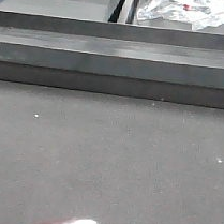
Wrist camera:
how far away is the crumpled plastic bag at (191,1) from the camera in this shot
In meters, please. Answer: About 1.562 meters.
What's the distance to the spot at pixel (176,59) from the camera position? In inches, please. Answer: About 45.6 inches.
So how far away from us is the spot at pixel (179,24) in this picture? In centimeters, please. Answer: About 151.2 centimeters.
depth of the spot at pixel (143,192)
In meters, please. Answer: About 0.740 meters.
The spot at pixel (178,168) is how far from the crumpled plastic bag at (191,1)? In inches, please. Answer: About 34.3 inches.
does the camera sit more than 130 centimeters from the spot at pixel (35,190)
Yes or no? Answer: No.
